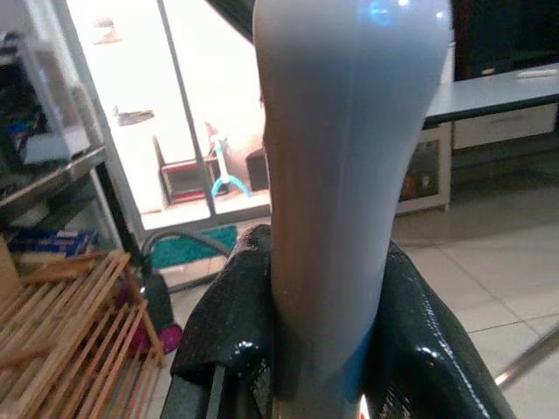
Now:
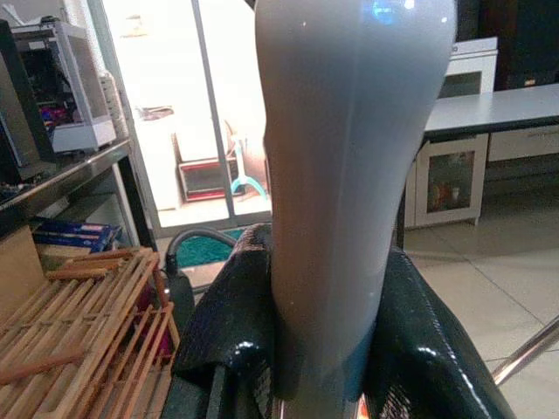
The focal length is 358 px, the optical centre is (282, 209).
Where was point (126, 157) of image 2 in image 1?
[102, 163]
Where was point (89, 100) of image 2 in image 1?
[60, 111]
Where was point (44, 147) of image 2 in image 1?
[15, 160]
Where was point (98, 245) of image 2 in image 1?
[73, 250]
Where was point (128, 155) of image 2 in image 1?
[105, 162]
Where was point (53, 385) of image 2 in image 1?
[20, 378]
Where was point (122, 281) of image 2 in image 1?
[91, 282]
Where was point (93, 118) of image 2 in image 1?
[65, 128]
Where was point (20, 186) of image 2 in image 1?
out of view
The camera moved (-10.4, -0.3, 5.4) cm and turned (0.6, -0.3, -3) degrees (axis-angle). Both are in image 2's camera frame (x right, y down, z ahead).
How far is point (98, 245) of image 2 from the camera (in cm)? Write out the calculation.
Same point in image 1: (73, 250)
Lens distortion: small
Without the rotation = (73, 250) rotated by (-0.6, 0.3, 3) degrees = (73, 243)
Disparity in x = 73 - 98 = -25 px
Pixels from centre = 73 - 282 = -209 px
Depth = (focal length * move right - pixels from centre * move ahead) / disparity = (358 * (-10.4) - (-209) * 5.4) / (-25) = (-3723.2 - (-1128.6)) / (-25) = -2594.6 / (-25) = 103.8 cm
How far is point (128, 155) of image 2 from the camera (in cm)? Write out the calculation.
Same point in image 1: (105, 162)
Lens distortion: small
Without the rotation = (105, 162) rotated by (-0.6, 0.3, 3) degrees = (110, 157)
Disparity in x = 110 - 128 = -18 px
Pixels from centre = 110 - 282 = -172 px
Depth = (focal length * move right - pixels from centre * move ahead) / disparity = (358 * (-10.4) - (-172) * 5.4) / (-18) = (-3723.2 - (-928.8)) / (-18) = -2794.4 / (-18) = 155.2 cm
